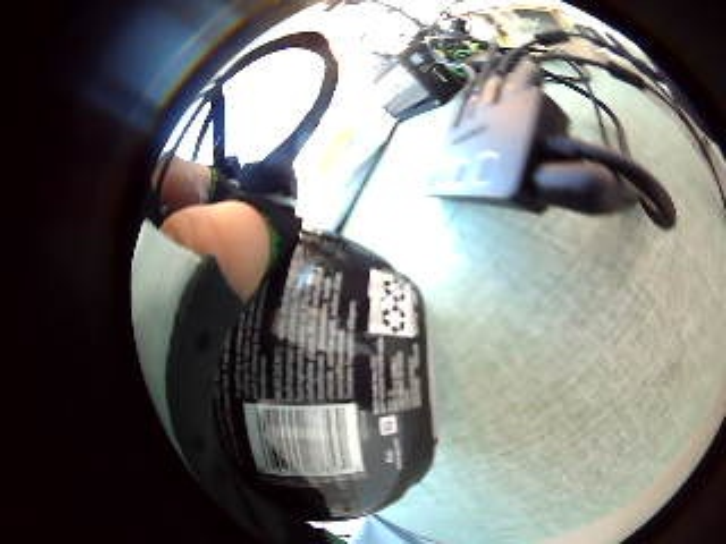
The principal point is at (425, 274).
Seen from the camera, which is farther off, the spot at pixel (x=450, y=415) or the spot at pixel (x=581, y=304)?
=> the spot at pixel (x=450, y=415)
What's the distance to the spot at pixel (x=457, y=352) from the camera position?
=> 4.0 in
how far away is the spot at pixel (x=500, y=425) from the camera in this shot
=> 2.8 in
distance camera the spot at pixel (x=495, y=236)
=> 4.1 in
